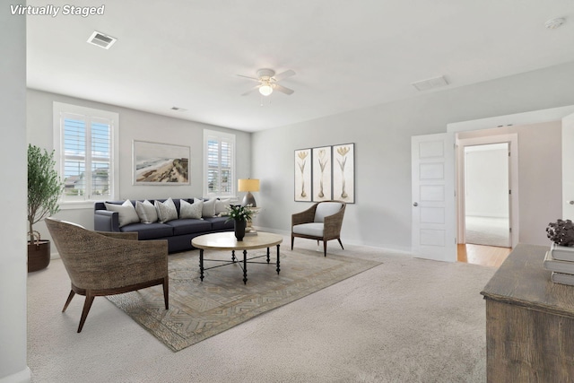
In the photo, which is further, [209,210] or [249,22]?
[209,210]

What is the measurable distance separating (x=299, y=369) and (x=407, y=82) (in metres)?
4.02

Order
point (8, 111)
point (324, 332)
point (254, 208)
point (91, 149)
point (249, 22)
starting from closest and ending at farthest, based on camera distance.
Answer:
point (8, 111), point (324, 332), point (249, 22), point (91, 149), point (254, 208)

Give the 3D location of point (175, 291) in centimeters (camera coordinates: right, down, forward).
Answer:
(-120, 108, 303)

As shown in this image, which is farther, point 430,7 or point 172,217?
point 172,217

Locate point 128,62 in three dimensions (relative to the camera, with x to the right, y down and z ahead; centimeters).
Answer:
(-195, -159, 348)

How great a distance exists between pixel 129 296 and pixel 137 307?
0.36 m

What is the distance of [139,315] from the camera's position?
2506mm

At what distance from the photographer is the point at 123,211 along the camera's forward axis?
183 inches

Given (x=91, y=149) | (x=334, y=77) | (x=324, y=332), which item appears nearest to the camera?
(x=324, y=332)

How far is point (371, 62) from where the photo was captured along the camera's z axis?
11.5ft

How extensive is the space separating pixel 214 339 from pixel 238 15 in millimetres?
2737

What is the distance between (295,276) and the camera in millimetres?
3555

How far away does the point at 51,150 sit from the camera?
15.0ft

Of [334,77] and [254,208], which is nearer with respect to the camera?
[334,77]

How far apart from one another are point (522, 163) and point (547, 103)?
5.98ft

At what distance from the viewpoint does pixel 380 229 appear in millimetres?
5316

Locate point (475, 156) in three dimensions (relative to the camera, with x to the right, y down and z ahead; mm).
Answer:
(6856, -1270, 10273)

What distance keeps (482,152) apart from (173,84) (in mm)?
10501

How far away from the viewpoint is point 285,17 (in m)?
2.59

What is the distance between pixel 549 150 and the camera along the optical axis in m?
4.90

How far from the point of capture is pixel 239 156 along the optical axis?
24.6 ft

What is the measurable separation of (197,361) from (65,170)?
4.50 metres
